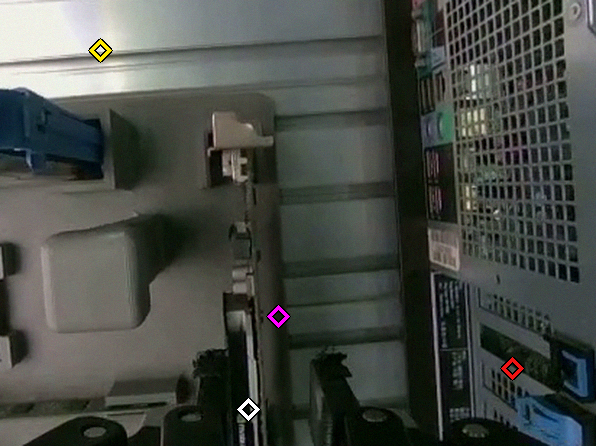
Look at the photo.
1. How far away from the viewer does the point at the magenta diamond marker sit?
~12.2 inches
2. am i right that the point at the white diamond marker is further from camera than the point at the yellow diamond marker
no
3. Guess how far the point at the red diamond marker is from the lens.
~10.4 inches
